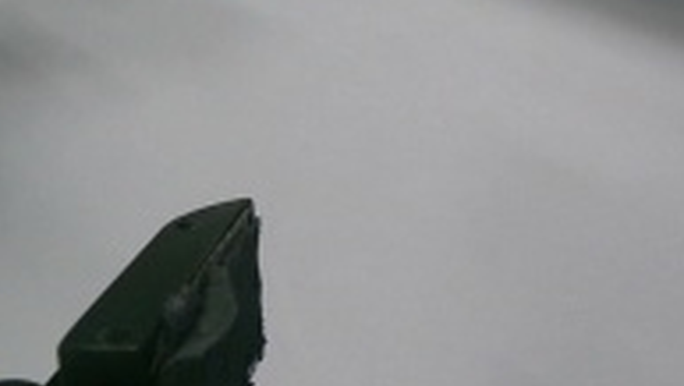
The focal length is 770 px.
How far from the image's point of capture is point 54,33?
365 mm

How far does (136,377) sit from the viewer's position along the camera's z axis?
70 mm

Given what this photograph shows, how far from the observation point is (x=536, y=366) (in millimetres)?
191

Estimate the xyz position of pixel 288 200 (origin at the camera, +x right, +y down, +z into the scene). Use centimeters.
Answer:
(-1.6, 0.2, 25.5)

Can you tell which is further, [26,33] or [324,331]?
[26,33]

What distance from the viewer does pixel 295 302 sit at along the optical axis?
234 mm

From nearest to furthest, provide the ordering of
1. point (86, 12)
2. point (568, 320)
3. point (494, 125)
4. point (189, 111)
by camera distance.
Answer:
point (568, 320) < point (494, 125) < point (189, 111) < point (86, 12)

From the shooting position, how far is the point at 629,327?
0.607ft

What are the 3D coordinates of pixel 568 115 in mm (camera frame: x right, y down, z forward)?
(68, -23, 223)

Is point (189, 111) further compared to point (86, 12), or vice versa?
point (86, 12)

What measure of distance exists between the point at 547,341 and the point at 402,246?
0.176ft

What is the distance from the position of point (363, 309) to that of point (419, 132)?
60 millimetres

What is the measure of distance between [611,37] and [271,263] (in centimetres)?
12.7

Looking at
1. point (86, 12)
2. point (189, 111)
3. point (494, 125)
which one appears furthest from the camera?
point (86, 12)

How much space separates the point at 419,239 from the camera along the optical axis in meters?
0.226

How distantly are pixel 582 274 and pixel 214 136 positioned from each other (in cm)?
14.7

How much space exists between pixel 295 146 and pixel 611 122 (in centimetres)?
10.6

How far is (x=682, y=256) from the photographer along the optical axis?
187 millimetres

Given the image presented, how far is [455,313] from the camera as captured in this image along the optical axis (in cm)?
20.9

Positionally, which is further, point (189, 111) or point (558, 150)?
point (189, 111)

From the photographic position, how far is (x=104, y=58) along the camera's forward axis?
1.111 feet

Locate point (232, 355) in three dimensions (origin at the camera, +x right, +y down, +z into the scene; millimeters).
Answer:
(-11, 17, 84)
